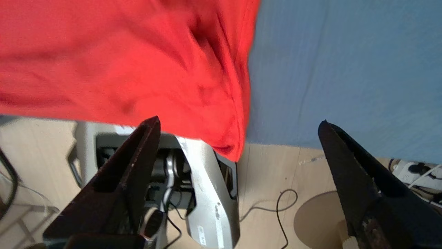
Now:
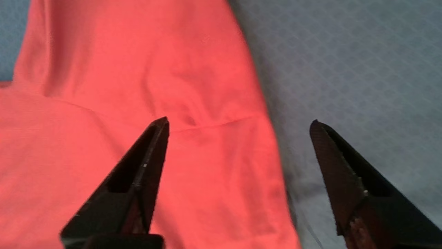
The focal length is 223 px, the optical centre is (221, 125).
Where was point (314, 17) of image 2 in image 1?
out of view
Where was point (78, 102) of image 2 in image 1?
out of view
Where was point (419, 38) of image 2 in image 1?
out of view
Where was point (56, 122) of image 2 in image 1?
out of view
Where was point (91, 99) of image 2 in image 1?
out of view
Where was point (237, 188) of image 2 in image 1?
out of view
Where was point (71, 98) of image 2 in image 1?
out of view
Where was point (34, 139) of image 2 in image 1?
out of view
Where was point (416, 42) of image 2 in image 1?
out of view
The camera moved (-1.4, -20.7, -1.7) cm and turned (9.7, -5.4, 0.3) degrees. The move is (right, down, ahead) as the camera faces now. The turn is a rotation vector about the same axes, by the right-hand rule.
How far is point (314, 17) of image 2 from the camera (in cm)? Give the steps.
Same point in image 1: out of view, so can't triangulate
Estimated depth ≈ 14.9 cm
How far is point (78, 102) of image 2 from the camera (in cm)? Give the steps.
Same point in image 1: out of view, so can't triangulate
Estimated depth ≈ 20.4 cm
